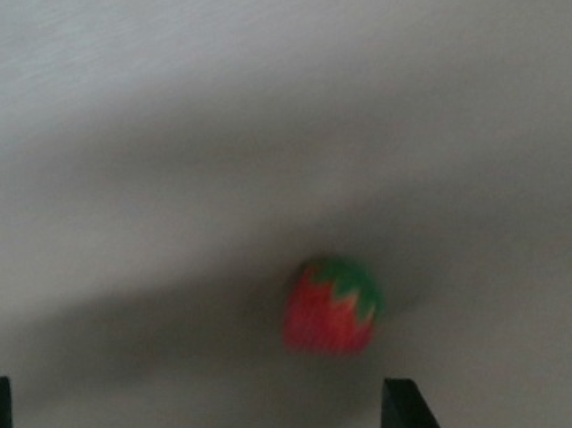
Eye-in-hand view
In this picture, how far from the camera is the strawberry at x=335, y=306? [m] around 0.207 meters
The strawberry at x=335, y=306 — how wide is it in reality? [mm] around 31 millimeters
